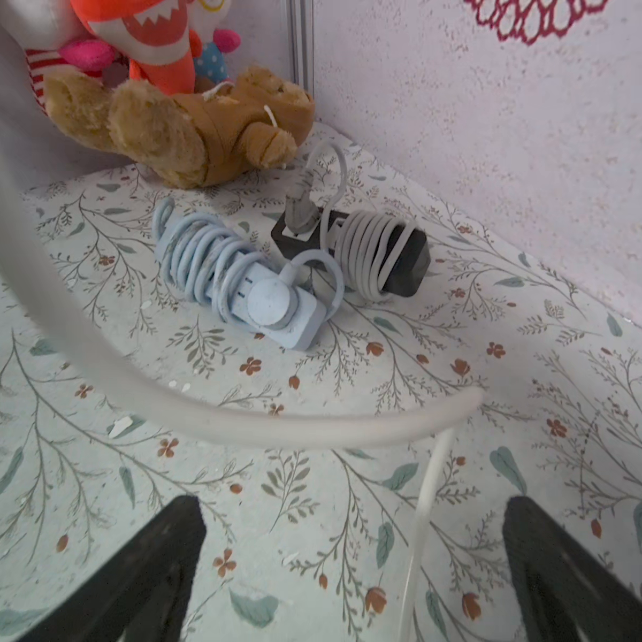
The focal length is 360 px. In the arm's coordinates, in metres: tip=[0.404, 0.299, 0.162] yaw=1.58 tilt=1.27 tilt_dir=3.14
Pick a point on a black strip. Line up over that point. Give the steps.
Black strip: pixel (399, 255)
Where the gripper would land: (341, 619)
Offset right in the picture ≈ 0.040 m
Offset up in the picture ≈ 0.220 m
Picture right, in the arm's axes = (cos(yaw), sin(yaw)) = (cos(1.58), sin(1.58)) = (-0.009, 1.000)
Picture up, in the arm's axes = (-sin(yaw), cos(yaw)) = (-1.000, -0.009)
Move = offset right · picture right + offset up · picture up = 0.040 · (-0.009, 1.000) + 0.220 · (-1.000, -0.009) = (-0.220, 0.038) m
Goal = tip + move = (0.404, 0.299) + (-0.220, 0.038) = (0.184, 0.337) m
Distance to move = √((-0.220)² + 0.038²) = 0.223 m
Lined up before moving (within 0.02 m)? 0.223 ≥ 0.02, so no
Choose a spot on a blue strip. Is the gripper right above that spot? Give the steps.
Blue strip: pixel (231, 277)
Where the gripper would land: (341, 619)
Offset right in the picture ≈ -0.096 m
Offset up in the picture ≈ 0.191 m
Picture right, in the arm's axes = (cos(yaw), sin(yaw)) = (cos(1.58), sin(1.58)) = (-0.009, 1.000)
Picture up, in the arm's axes = (-sin(yaw), cos(yaw)) = (-1.000, -0.009)
Move = offset right · picture right + offset up · picture up = -0.096 · (-0.009, 1.000) + 0.191 · (-1.000, -0.009) = (-0.190, -0.098) m
Goal = tip + move = (0.404, 0.299) + (-0.190, -0.098) = (0.214, 0.201) m
Distance to move = √((-0.190)² + (-0.098)²) = 0.214 m
Lined up (within 0.02 m)? 0.214 ≥ 0.02, so no
